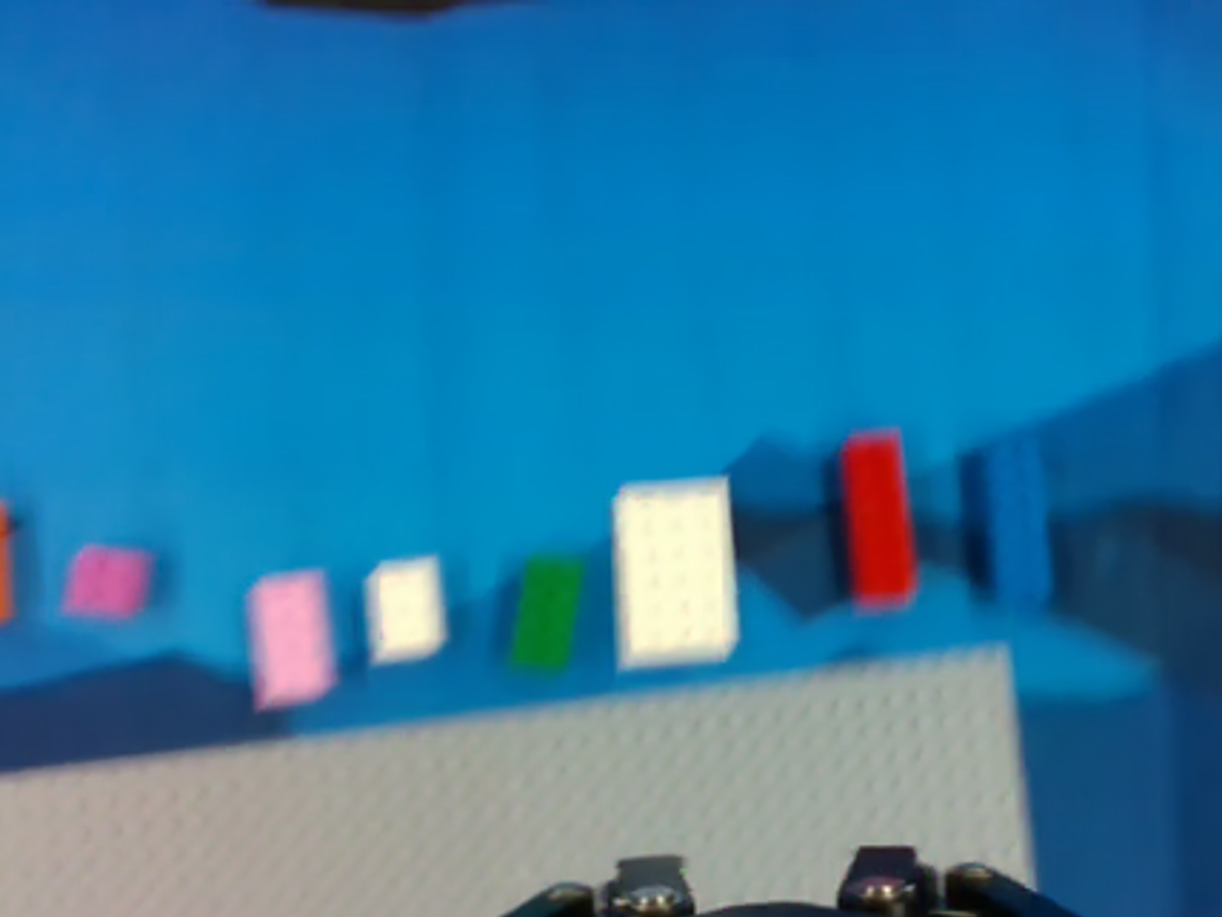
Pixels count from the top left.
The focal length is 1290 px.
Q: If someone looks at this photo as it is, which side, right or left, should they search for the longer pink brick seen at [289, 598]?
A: left
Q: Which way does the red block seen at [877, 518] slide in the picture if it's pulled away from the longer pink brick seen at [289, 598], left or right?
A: right
